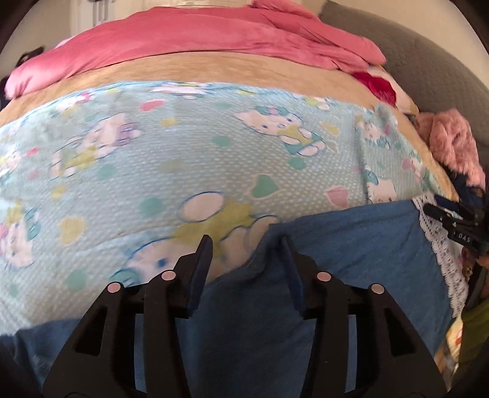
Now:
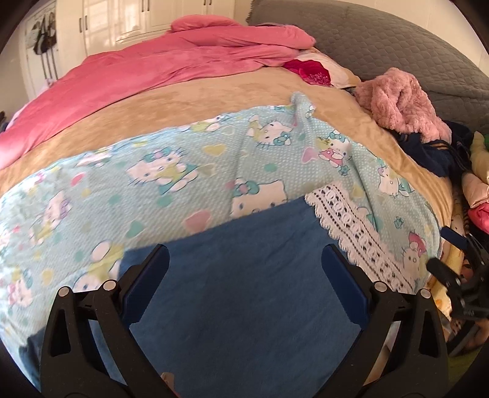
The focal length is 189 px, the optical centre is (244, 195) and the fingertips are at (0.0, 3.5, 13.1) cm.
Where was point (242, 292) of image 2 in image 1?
[391, 279]
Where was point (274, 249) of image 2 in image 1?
[403, 241]
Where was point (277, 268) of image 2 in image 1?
[407, 258]
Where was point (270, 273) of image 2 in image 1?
[404, 262]
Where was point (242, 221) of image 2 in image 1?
[381, 207]
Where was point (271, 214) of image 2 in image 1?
[398, 207]
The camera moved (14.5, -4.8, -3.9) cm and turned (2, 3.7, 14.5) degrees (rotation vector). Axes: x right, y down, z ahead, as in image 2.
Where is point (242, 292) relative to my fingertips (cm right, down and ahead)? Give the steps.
In image 1: (391, 279)
Lens distortion: too large to triangulate
Depth ≈ 16.7 cm
Right of the camera ≈ -0.2 cm
Down from the camera ≈ 9.4 cm
Offset = (right, down, depth) - fingertips = (-0.2, 9.4, 16.7) - (0.0, 3.5, 13.1) = (-0.2, 5.9, 3.6) cm
Between the fingers? no
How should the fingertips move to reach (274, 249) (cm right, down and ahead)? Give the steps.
In image 1: (403, 241)
Lens distortion: too large to triangulate
Depth ≈ 19.9 cm
Right of the camera ≈ 3.3 cm
Down from the camera ≈ 5.9 cm
Offset = (right, down, depth) - fingertips = (3.3, 5.9, 19.9) - (0.0, 3.5, 13.1) = (3.3, 2.4, 6.8) cm
Between the fingers? no
